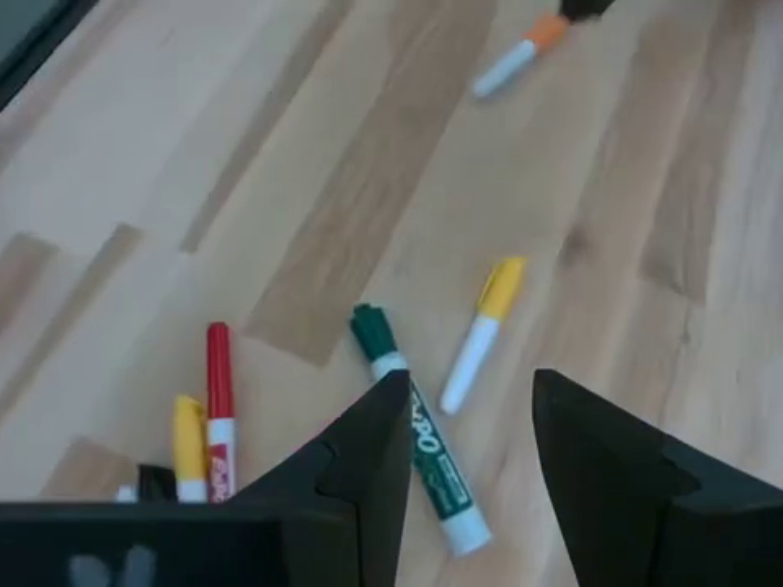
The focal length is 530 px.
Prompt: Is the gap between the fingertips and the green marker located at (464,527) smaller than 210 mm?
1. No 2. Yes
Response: 2. Yes

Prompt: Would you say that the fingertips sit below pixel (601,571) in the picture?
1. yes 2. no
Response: 2. no

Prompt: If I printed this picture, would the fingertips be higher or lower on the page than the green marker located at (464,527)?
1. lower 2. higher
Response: 2. higher

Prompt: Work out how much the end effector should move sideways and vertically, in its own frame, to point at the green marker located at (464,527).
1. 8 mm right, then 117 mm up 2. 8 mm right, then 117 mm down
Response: 2. 8 mm right, then 117 mm down

